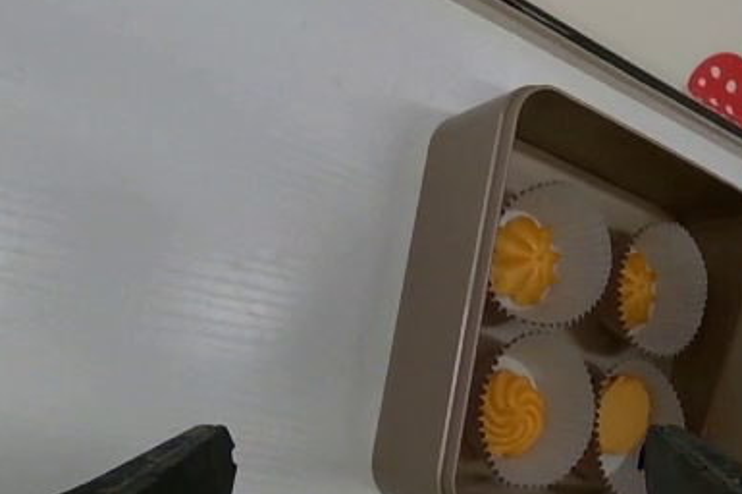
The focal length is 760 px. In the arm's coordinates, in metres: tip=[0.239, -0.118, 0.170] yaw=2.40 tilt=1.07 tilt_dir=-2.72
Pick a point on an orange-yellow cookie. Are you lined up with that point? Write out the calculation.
Orange-yellow cookie: at (523, 267)
Where the gripper would land, going straight down: (197, 417)
Error right in the picture ≈ 0.149 m
Error up in the picture ≈ 0.068 m
Picture right, in the arm's axes = (cos(yaw), sin(yaw)) = (cos(2.40), sin(2.40)) = (-0.737, 0.675)
Picture up, in the arm's axes = (-sin(yaw), cos(yaw)) = (-0.675, -0.737)
Move = error right × picture right + error up × picture up = 0.149 × (-0.737, 0.675) + 0.068 × (-0.675, -0.737) = (-0.156, 0.050) m
Goal = tip + move = (0.239, -0.118) + (-0.156, 0.050) = (0.083, -0.068) m
Distance to move = √((-0.156)² + 0.050²) = 0.164 m
Lined up (within 0.02 m)? 0.164 ≥ 0.02, so no
